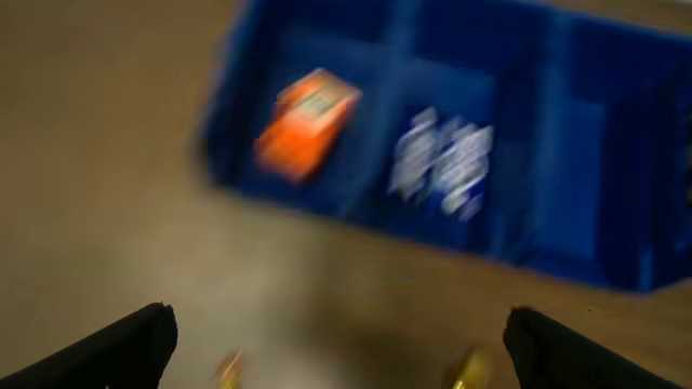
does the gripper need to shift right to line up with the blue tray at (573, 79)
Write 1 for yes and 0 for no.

1

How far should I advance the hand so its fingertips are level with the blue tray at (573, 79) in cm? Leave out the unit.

21.8

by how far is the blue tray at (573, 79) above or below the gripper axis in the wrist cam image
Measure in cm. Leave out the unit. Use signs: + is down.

-2.5

